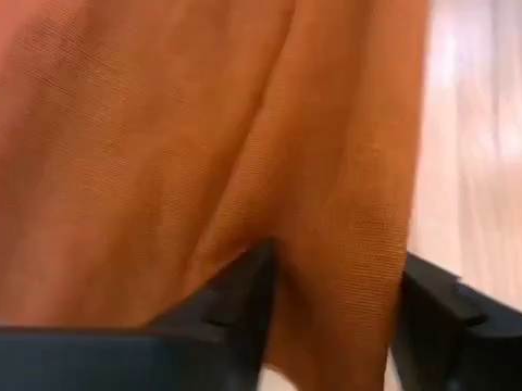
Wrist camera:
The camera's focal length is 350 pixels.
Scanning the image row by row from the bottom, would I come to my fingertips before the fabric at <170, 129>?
Yes.

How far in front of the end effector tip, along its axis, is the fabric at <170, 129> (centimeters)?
0.6 centimeters.

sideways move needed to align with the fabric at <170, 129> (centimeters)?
Left 4.4 centimeters.

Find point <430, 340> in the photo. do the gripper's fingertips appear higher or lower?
Higher.

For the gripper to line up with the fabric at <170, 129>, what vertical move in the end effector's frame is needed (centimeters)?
Up 3.9 centimeters.

